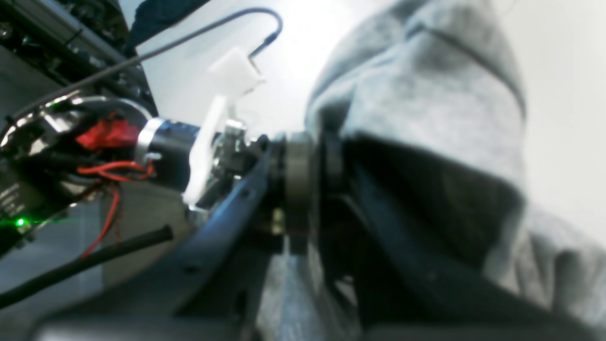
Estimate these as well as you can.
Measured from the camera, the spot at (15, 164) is 207 mm away.
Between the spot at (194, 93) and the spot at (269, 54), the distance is 140 mm.
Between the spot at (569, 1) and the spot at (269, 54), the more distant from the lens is the spot at (269, 54).
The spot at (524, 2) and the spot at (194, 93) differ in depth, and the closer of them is the spot at (524, 2).
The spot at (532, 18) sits 253 mm from the camera.
